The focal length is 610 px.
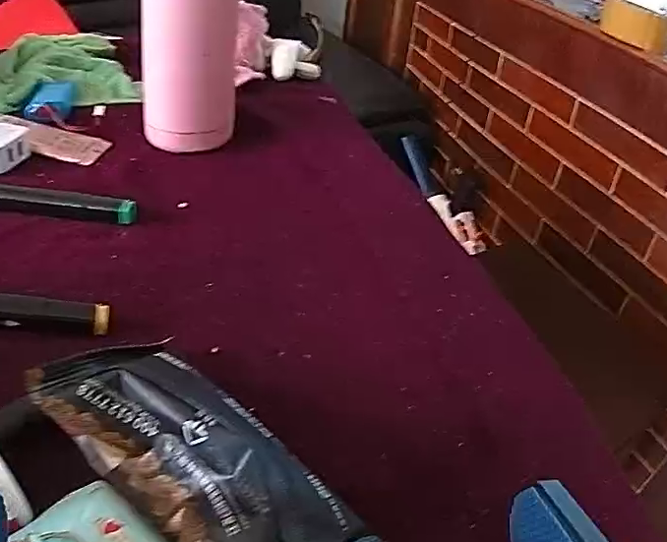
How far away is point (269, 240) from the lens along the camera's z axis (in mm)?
352

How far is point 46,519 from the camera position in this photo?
171mm

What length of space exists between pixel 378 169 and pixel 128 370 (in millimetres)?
271

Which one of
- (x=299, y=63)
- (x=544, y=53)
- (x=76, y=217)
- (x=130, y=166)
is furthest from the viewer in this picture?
(x=544, y=53)

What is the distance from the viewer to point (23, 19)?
1.018 metres

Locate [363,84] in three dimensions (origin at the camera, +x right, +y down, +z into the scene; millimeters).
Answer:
(68, -388, 1225)

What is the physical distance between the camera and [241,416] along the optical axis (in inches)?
8.29

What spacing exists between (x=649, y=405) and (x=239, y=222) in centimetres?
69.8

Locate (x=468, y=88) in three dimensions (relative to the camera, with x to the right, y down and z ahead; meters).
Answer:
(0.260, -0.345, 1.096)

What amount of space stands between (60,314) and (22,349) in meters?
0.026

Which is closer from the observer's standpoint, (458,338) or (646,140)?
(458,338)

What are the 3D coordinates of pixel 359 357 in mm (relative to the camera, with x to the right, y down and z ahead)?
(13, 41, 285)

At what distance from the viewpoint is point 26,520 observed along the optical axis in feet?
0.552

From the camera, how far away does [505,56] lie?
0.974 m

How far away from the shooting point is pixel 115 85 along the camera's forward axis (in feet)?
1.627

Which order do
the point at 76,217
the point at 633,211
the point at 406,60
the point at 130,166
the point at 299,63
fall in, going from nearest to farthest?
the point at 76,217
the point at 130,166
the point at 299,63
the point at 633,211
the point at 406,60

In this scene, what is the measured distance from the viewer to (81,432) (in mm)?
204

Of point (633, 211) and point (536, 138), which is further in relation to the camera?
point (536, 138)

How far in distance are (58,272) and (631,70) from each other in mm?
756

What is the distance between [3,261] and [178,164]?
150 mm

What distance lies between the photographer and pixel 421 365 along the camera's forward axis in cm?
28.7

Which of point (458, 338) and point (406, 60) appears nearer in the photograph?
point (458, 338)

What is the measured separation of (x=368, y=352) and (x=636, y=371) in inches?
26.95
